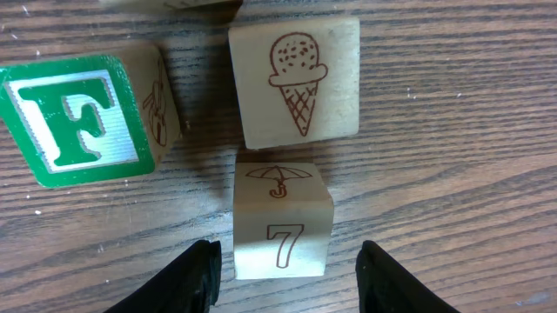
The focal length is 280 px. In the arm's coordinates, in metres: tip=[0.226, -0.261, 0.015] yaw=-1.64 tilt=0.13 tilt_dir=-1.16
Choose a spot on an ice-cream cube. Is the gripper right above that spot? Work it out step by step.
Ice-cream cube: pixel (296, 83)
Spot straight below the gripper: (276, 257)
Gap right in the picture ≈ 0.004 m
Gap up in the picture ≈ 0.057 m
Picture right, in the arm's axes = (cos(yaw), sin(yaw)) = (cos(-1.64), sin(-1.64)) = (-0.069, -0.998)
Picture up, in the arm's axes = (-sin(yaw), cos(yaw)) = (0.998, -0.069)
Move = gap right × picture right + gap up × picture up = 0.004 × (-0.069, -0.998) + 0.057 × (0.998, -0.069) = (0.057, -0.008) m
Target = tip + move = (0.226, -0.261) + (0.057, -0.008) = (0.283, -0.269) m
Length of the move = √(0.057² + (-0.008)²) = 0.058 m
Lined up (within 0.02 m)? 0.058 ≥ 0.02, so no
